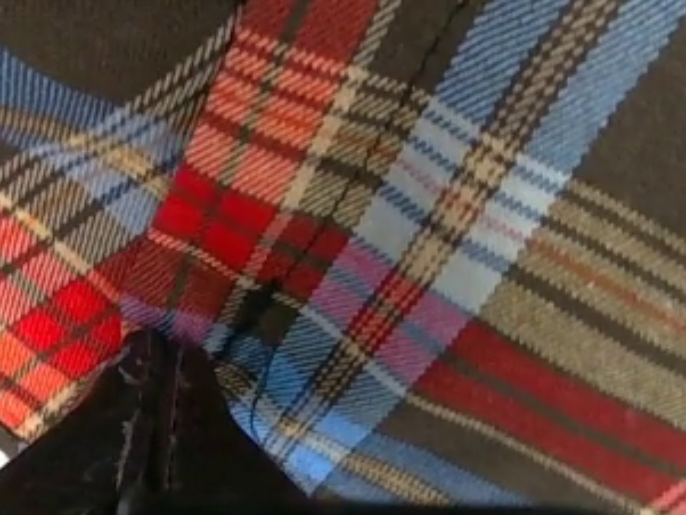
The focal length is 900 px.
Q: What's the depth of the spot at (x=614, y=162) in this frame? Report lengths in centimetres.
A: 10.9cm
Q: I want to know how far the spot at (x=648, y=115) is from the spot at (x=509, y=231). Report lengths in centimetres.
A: 2.0cm
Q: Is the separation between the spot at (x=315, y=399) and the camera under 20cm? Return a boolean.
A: true
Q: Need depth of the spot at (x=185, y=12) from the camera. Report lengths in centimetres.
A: 11.4cm
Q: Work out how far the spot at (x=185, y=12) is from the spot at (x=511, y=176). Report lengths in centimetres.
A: 4.5cm
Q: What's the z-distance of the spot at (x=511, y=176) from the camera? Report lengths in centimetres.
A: 10.9cm
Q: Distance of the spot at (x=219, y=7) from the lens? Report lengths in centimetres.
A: 11.4cm
